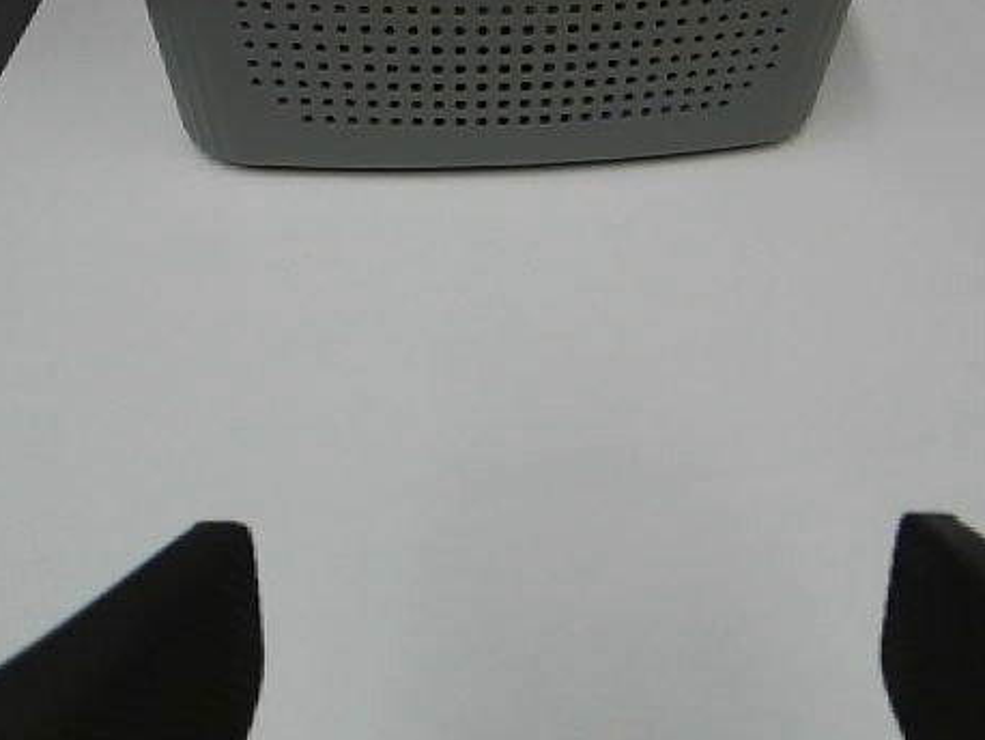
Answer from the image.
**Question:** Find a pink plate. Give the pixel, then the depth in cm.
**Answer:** I can't tell, because I don't see any pink plate.

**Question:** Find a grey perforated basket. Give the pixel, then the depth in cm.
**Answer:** [500, 39], 48 cm

